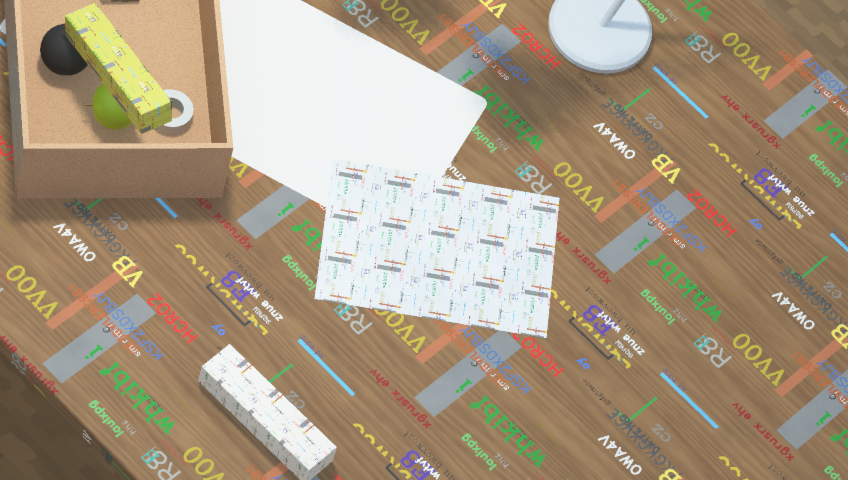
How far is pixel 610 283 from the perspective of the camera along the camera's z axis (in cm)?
480.0

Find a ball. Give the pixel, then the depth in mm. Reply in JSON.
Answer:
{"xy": [60, 53], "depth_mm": 4764}

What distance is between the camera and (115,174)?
4.689 m

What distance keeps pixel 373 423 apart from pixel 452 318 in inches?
7.34

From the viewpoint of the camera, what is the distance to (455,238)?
479.4cm

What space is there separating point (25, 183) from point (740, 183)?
93.7 centimetres

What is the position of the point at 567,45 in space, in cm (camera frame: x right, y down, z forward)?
(18.9, -25.6, 495.3)

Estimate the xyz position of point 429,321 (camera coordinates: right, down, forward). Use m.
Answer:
(0.007, 0.102, 4.726)

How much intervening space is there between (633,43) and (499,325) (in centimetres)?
47.1

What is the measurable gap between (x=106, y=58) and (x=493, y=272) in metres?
0.560

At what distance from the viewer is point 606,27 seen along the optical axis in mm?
4979

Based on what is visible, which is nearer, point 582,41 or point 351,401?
point 351,401

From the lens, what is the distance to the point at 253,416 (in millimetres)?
4573

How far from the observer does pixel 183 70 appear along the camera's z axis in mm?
4850

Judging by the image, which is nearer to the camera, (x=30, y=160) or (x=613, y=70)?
(x=30, y=160)

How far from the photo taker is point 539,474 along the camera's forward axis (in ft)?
15.232

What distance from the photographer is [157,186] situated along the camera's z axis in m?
4.725
